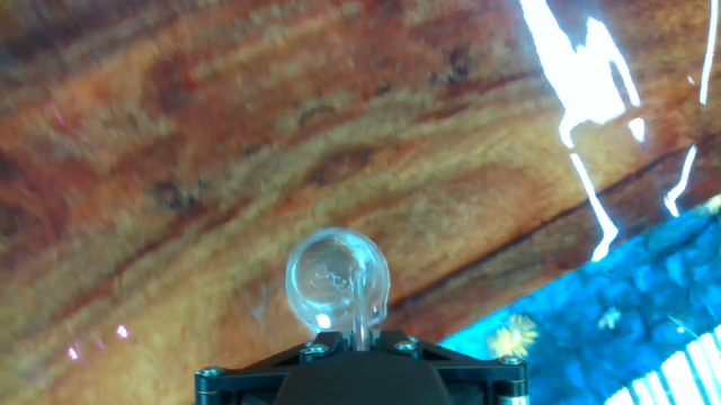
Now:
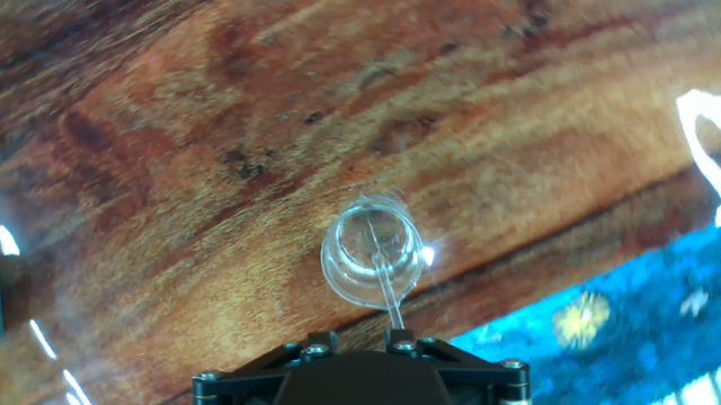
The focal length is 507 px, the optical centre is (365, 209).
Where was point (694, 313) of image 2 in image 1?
[610, 329]
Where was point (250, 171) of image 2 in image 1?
[181, 202]
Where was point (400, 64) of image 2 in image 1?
[337, 103]
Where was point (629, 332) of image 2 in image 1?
[556, 350]
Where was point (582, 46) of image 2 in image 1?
[496, 91]
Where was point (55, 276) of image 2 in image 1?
out of view
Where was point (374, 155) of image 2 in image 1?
[312, 186]
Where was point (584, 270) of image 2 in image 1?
[511, 295]
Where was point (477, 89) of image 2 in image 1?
[408, 127]
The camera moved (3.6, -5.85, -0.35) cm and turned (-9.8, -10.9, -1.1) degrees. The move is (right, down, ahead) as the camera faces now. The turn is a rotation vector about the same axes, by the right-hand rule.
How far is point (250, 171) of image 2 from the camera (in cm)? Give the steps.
In image 1: (181, 202)
Lens distortion: small
Without the rotation = (181, 202) rotated by (9.8, 10.9, 1.1) degrees = (283, 114)
Disparity in y = 114 - 171 = -57 px
Pixels from centre = 114 - 209 = -95 px
Depth = (focal length * move down - pixels from centre * move ahead) / disparity = (507 * (-5.85) - (-95) * (-0.35)) / (-57) = (-2965.95 - 33.25) / (-57) = -2999.2 / (-57) = 52.6 cm
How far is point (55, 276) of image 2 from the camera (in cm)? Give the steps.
In image 1: out of view, so can't triangulate
Estimated depth: about 55.2 cm
